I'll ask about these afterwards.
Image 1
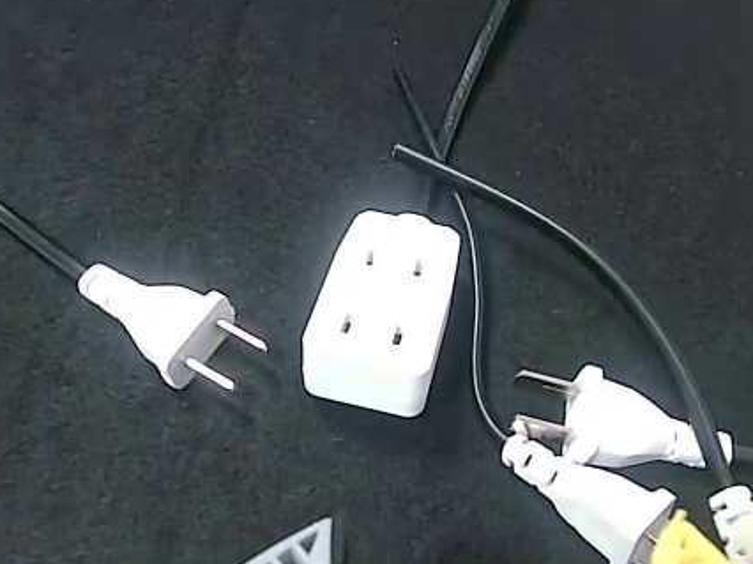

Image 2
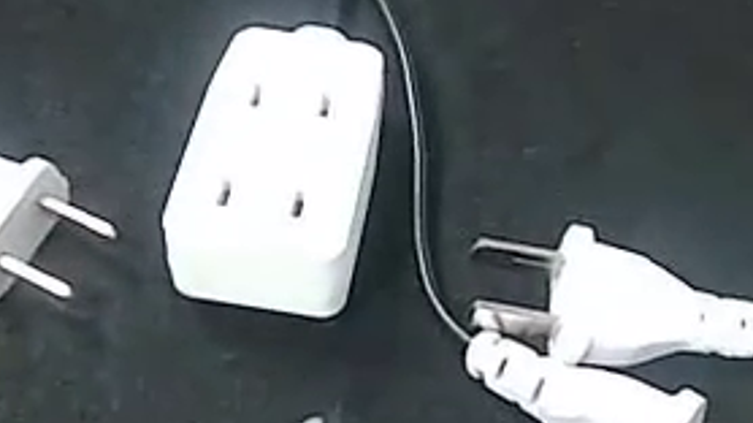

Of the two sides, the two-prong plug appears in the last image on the right.
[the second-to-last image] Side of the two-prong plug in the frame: left.
